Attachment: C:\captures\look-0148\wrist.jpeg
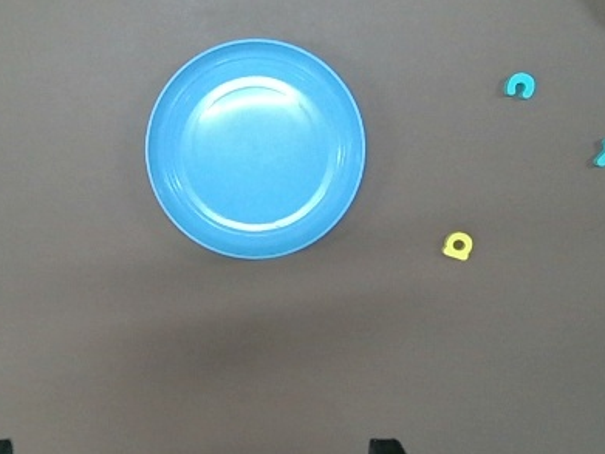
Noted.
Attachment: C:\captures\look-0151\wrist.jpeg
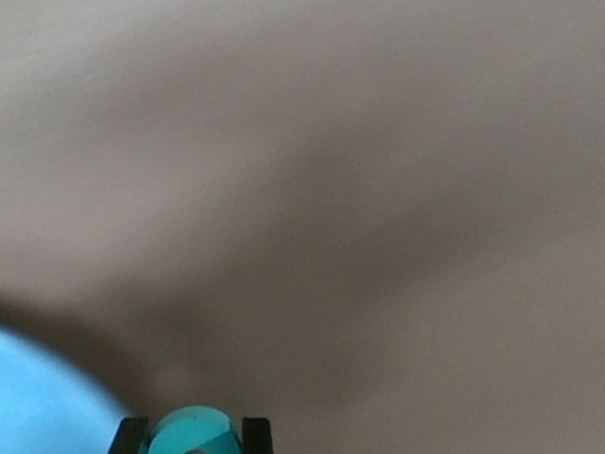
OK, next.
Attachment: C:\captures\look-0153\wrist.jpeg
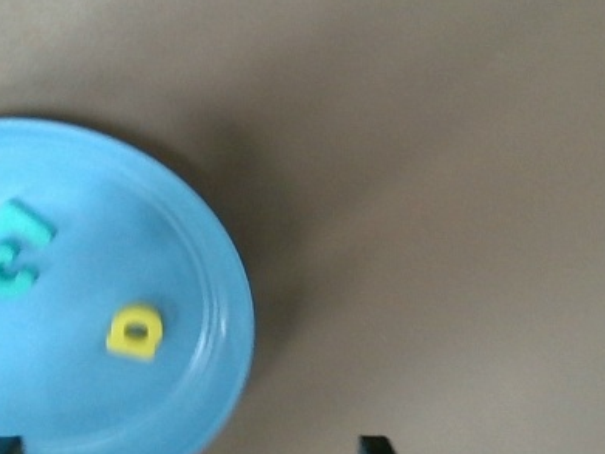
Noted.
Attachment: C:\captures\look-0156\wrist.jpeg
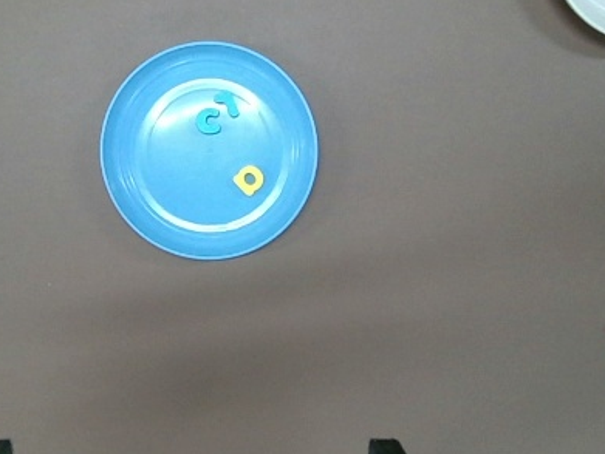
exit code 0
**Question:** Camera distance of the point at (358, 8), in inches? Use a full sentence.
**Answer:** The z-distance from the camera to the point at (358, 8) is 22 in.

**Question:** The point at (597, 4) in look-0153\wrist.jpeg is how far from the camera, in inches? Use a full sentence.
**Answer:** The point at (597, 4) in look-0153\wrist.jpeg is at a depth of 11 in.

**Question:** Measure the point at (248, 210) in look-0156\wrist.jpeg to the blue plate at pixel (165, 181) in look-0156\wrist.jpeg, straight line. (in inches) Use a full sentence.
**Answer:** From the point at (248, 210) in look-0156\wrist.jpeg to the blue plate at pixel (165, 181) in look-0156\wrist.jpeg it is 3 in.

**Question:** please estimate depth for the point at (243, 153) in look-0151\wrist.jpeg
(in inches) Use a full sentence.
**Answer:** The distance from the camera to the point at (243, 153) in look-0151\wrist.jpeg is 8 in.

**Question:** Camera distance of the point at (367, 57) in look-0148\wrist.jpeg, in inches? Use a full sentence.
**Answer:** The distance between the lens and the point at (367, 57) in look-0148\wrist.jpeg is 22 in.

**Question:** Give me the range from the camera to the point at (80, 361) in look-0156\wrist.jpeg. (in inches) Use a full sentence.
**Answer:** In camera coordinates, the point at (80, 361) in look-0156\wrist.jpeg has a depth of 22 in.

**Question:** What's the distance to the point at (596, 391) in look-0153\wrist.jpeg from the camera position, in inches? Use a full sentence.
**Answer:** The z-distance from the camera to the point at (596, 391) in look-0153\wrist.jpeg is 15 in.

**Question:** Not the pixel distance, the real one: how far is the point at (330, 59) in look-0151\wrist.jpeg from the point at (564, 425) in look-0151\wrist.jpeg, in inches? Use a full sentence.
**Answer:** The Euclidean distance from the point at (330, 59) in look-0151\wrist.jpeg to the point at (564, 425) in look-0151\wrist.jpeg measures 7 in.

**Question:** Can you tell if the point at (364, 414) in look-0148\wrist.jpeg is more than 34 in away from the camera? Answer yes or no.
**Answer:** No

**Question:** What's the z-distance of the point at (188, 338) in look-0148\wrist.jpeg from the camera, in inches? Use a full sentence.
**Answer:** The distance from the camera to the point at (188, 338) in look-0148\wrist.jpeg comes out to 23 in.

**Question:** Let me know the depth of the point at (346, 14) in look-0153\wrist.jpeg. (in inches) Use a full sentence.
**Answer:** By my estimate, the point at (346, 14) in look-0153\wrist.jpeg is 10 in from the camera.

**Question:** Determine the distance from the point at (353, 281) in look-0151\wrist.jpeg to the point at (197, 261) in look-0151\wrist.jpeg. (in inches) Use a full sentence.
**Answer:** The direct distance between the point at (353, 281) in look-0151\wrist.jpeg and the point at (197, 261) in look-0151\wrist.jpeg works out to 2 in.

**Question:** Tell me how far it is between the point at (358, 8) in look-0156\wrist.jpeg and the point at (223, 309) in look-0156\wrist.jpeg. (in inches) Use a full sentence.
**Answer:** The distance from the point at (358, 8) in look-0156\wrist.jpeg to the point at (223, 309) in look-0156\wrist.jpeg is 12 in.

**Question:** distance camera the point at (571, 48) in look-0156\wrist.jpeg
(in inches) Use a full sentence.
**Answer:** The point at (571, 48) in look-0156\wrist.jpeg has a depth from the camera of 23 in.

